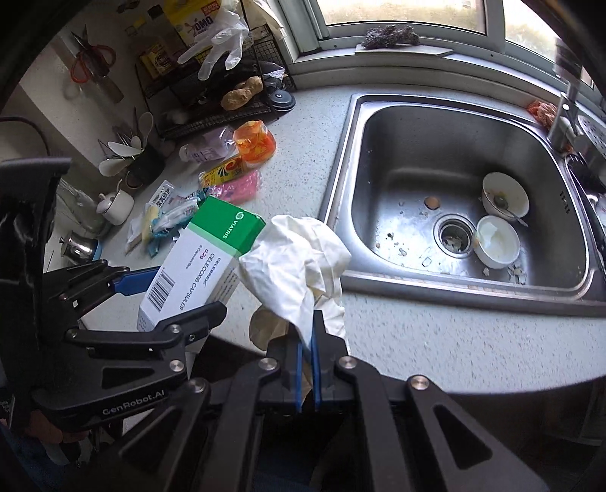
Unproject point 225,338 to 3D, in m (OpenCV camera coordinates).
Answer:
(-0.092, 0.094, 0.246)

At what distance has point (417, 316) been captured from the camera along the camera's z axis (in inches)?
7.81

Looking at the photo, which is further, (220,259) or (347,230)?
(347,230)

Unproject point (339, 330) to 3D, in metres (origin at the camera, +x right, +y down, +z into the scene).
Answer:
(0.019, 0.040, 0.122)

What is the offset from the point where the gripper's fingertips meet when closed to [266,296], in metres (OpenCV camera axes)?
(-0.018, -0.020, -0.031)

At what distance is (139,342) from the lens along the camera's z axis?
86 millimetres

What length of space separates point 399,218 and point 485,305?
311 millimetres

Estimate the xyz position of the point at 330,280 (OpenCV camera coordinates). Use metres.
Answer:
(0.013, 0.012, 0.119)

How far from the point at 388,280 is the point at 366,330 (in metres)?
0.054

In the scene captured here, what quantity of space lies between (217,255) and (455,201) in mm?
510

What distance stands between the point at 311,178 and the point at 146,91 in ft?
1.908

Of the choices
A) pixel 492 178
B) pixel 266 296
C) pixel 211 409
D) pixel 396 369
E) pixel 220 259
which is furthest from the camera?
pixel 492 178

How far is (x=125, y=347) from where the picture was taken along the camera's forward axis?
79 mm

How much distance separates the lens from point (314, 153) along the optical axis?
33.2 centimetres

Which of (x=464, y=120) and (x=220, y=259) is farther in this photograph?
(x=464, y=120)

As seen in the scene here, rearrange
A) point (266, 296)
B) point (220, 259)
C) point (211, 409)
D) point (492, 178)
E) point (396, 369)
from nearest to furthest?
1. point (211, 409)
2. point (266, 296)
3. point (220, 259)
4. point (396, 369)
5. point (492, 178)

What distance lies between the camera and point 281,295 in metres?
0.097

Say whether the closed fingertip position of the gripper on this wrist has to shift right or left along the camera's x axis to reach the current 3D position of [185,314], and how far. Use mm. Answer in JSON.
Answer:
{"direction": "left", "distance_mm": 70}

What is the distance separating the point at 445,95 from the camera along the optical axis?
0.328 metres

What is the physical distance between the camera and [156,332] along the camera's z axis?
97 mm

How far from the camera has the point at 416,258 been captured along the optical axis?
41.8 centimetres

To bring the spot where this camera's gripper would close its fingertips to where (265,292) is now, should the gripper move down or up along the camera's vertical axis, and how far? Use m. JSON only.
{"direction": "up", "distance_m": 0.022}

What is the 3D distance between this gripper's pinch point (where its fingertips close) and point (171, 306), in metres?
0.094

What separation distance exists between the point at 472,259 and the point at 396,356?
1.078 feet

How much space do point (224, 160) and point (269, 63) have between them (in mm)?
264

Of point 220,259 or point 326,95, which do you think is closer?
point 220,259

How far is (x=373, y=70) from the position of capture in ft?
1.212
